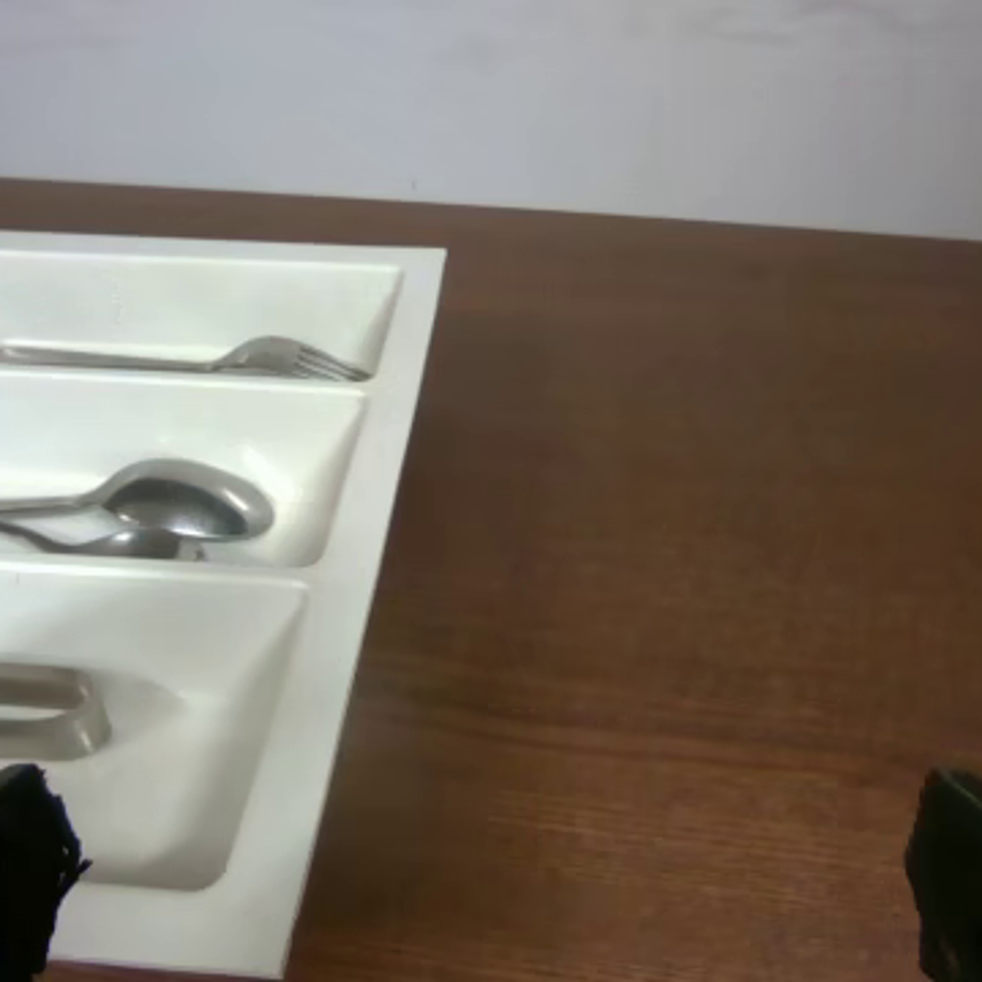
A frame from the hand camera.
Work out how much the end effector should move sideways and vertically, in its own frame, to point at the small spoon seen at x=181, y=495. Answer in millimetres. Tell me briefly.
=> The gripper should go 124 millimeters left and 81 millimeters down.
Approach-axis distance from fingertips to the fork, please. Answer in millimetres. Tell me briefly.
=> 348 millimeters or so.
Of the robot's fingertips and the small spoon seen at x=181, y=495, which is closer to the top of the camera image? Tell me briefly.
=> The small spoon seen at x=181, y=495 is closer to the top edge than the robot's fingertips.
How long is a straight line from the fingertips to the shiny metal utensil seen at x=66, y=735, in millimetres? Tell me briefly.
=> Approximately 247 millimeters.
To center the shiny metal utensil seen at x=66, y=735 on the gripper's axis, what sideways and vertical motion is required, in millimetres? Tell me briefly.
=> The gripper should go 139 millimeters left and 126 millimeters down.
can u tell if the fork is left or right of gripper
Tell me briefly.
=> Looks like left.
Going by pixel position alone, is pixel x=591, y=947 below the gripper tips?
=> Yes.
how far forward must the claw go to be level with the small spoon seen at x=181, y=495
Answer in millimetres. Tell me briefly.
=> Approx. 254 millimeters.
